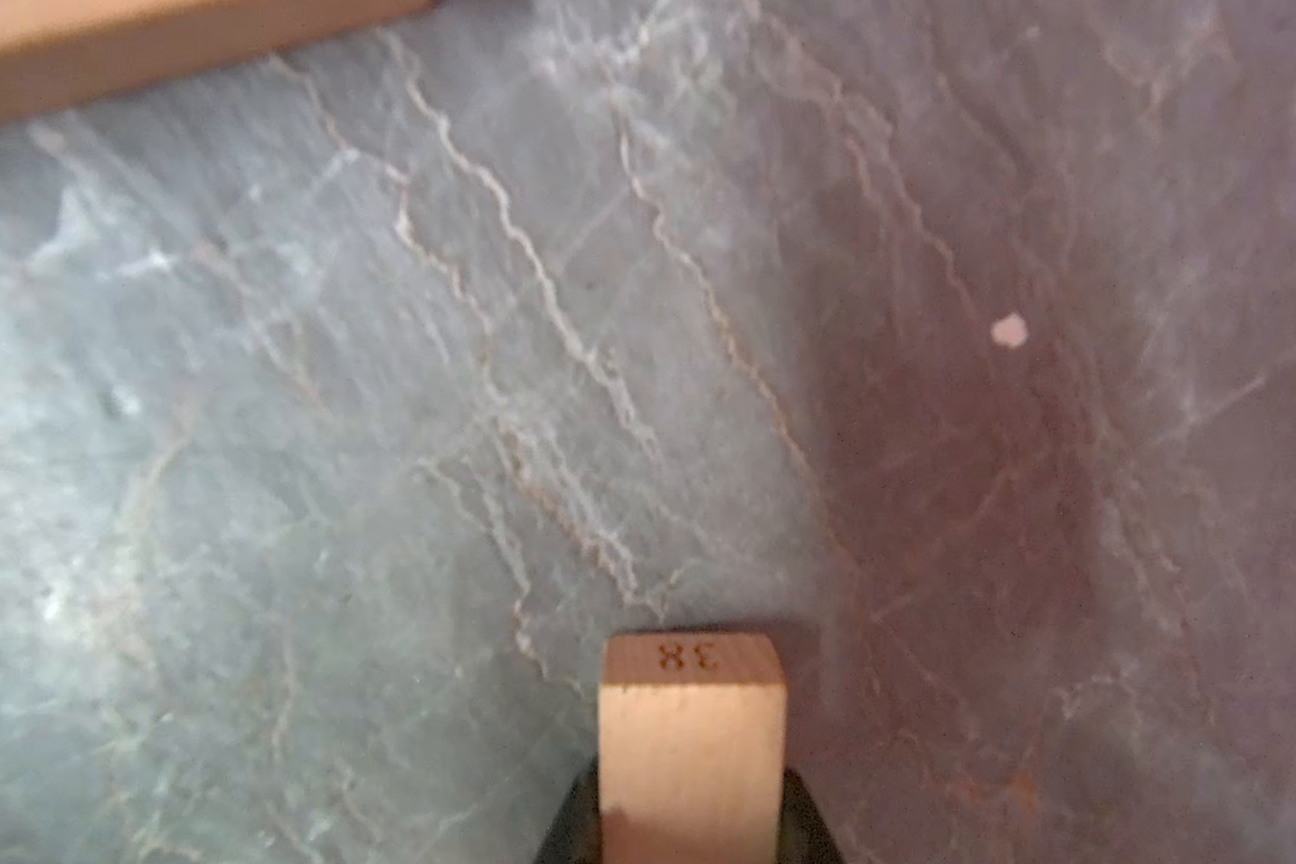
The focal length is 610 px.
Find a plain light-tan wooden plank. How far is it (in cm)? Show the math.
Pixel: (695, 692)
Edges: (601, 824), (778, 824)
Apparent span = 778 - 601 = 177 px
Real span ≈ 2.4 cm
Distance from the camera = focal length * real span / apparent span = 610 * 2.4 / 177 = 8.3 cm
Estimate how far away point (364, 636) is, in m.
0.082
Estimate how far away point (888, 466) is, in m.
0.103
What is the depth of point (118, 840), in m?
0.078
